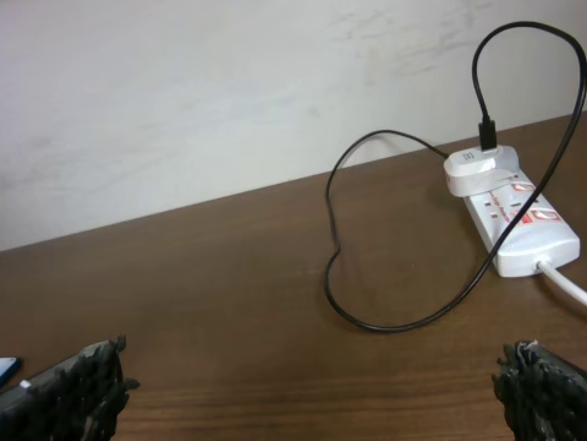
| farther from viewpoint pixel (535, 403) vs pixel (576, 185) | Pixel (576, 185). |
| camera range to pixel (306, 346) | 33 centimetres. |
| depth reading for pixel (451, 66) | 51 centimetres. |
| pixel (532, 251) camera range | 30 centimetres. |
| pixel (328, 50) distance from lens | 53 centimetres. |
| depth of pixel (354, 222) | 47 centimetres. |
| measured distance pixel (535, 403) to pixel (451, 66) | 52 centimetres. |
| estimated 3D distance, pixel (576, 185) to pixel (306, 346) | 31 centimetres. |
